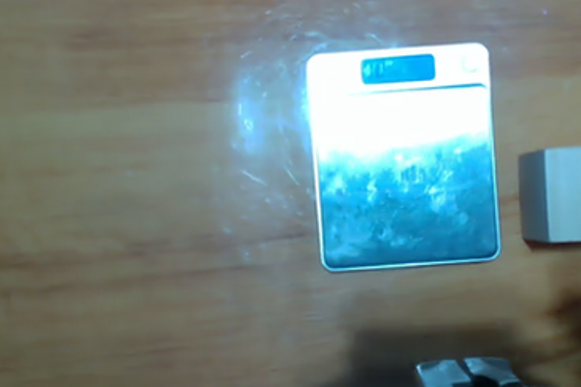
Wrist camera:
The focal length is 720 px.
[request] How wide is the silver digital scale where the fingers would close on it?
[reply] 10.3 cm
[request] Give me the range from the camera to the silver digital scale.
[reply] 41.6 cm
